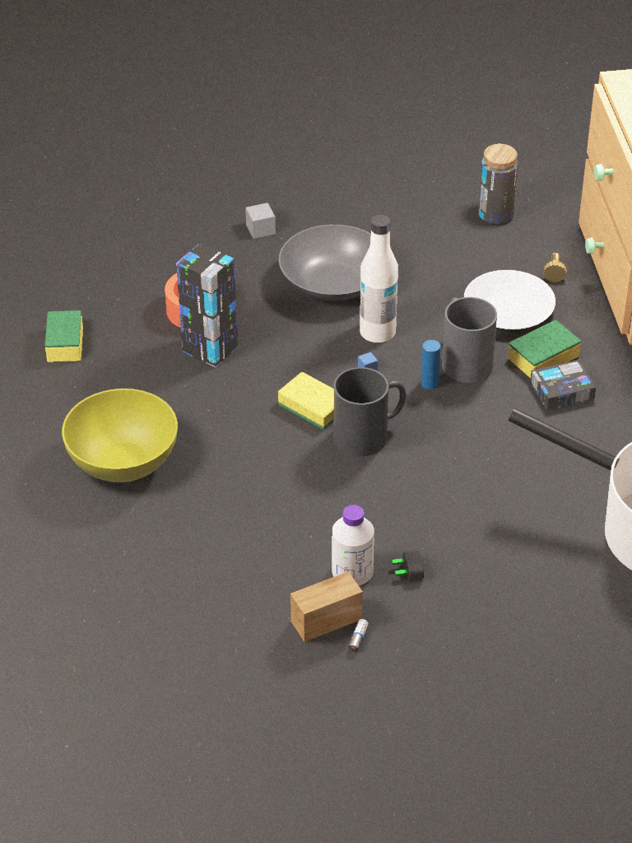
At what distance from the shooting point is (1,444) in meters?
3.027

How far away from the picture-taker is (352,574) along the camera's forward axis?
2793 mm

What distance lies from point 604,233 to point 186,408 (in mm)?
767

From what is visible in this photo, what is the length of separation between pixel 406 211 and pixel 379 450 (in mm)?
611

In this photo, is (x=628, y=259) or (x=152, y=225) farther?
(x=152, y=225)

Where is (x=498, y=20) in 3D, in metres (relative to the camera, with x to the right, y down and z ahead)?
(0.368, -0.811, 3.902)

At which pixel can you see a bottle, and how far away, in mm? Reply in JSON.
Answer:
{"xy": [353, 545], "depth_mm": 2752}

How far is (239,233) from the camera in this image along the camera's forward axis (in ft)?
11.178

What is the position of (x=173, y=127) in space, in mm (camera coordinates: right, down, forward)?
(-269, -554, 3639)

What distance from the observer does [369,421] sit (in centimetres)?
295.4

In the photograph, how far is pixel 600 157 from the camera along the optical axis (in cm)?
321.6

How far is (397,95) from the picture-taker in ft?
12.175

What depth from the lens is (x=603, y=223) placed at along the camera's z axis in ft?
10.620

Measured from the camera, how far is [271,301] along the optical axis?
3.273 m

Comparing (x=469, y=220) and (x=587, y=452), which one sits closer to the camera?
(x=587, y=452)

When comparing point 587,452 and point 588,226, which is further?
point 588,226

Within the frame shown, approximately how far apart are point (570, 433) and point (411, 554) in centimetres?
37.9

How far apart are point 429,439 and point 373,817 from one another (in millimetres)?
714

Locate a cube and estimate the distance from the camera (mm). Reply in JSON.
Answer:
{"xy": [368, 361], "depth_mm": 3127}
